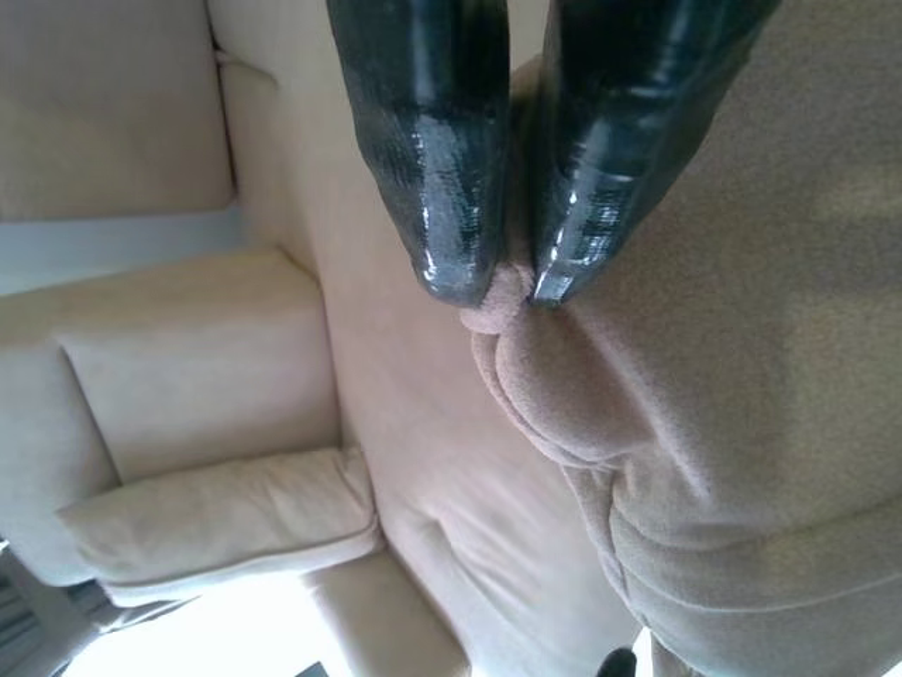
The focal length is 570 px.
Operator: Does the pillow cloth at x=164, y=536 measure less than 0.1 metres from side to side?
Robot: no
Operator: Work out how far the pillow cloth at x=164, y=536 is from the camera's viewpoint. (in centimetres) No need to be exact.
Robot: ~94 centimetres
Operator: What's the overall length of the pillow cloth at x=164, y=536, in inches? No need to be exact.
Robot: ~19 inches
